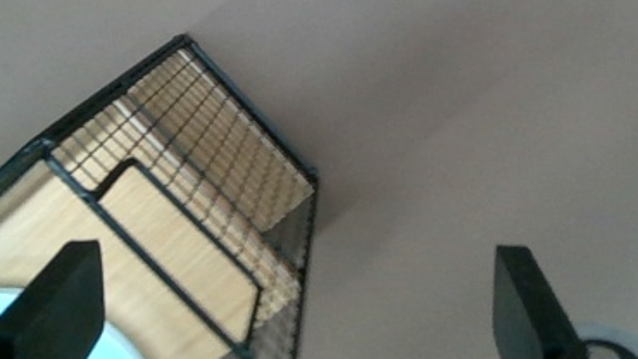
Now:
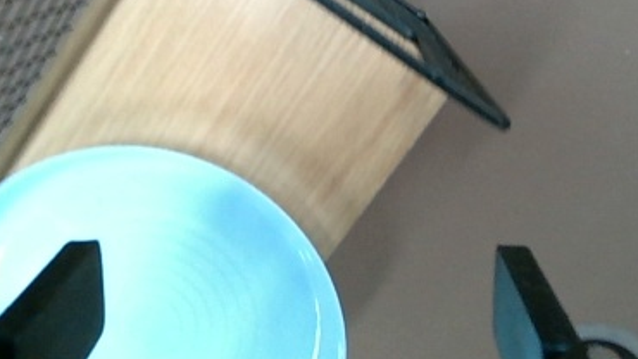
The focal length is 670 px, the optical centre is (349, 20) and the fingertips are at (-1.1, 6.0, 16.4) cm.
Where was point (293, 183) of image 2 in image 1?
[157, 338]
